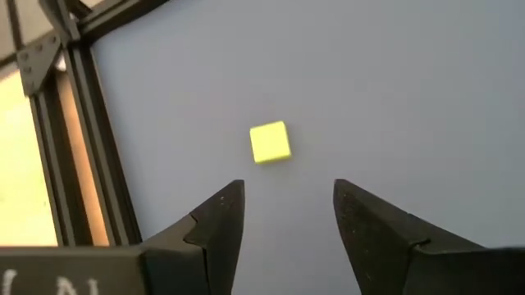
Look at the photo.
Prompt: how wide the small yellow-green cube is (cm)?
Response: 3

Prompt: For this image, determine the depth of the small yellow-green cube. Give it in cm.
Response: 23

